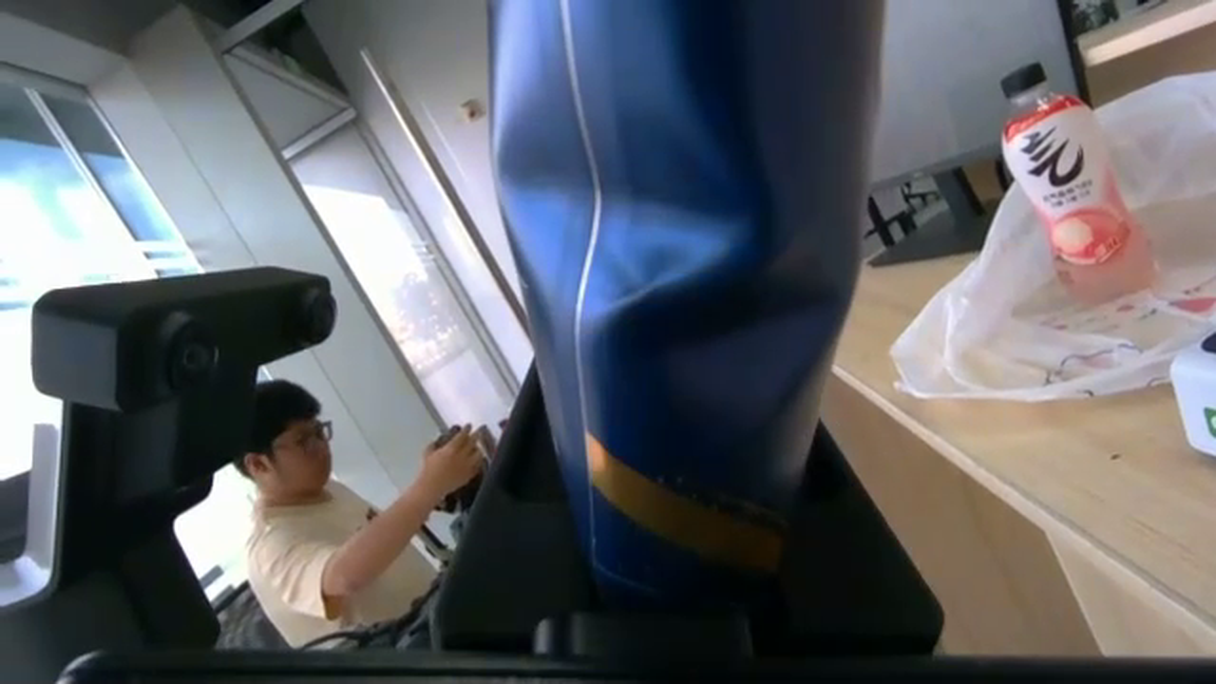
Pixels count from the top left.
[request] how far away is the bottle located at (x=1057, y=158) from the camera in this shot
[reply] 53.0 cm
